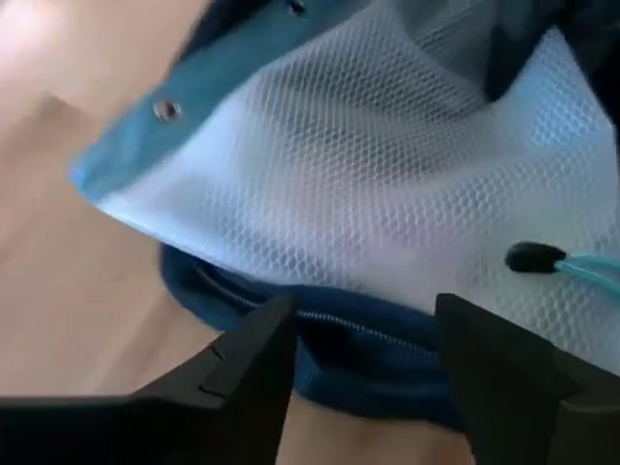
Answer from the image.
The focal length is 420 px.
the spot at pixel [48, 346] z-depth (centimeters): 20.9
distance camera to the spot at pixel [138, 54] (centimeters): 27.0
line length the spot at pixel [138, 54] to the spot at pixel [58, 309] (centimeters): 16.2
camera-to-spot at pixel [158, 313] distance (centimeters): 21.6
